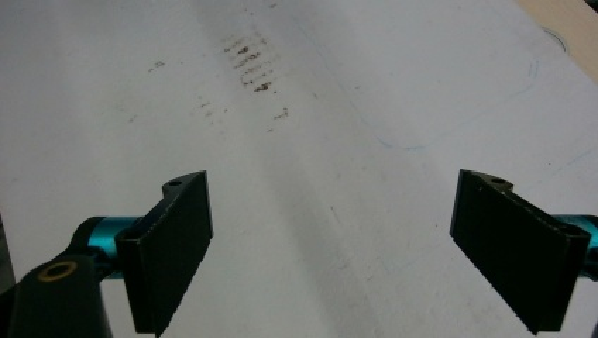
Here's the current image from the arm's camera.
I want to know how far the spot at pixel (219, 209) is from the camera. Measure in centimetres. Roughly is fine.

24 cm

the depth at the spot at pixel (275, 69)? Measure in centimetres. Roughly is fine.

28 cm

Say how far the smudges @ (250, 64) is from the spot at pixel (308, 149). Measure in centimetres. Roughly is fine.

10 cm

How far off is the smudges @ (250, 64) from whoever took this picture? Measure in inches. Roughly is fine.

11 in

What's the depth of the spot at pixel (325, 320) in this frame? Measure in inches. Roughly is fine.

9 in

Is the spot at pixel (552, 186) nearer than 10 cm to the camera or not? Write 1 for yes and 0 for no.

0

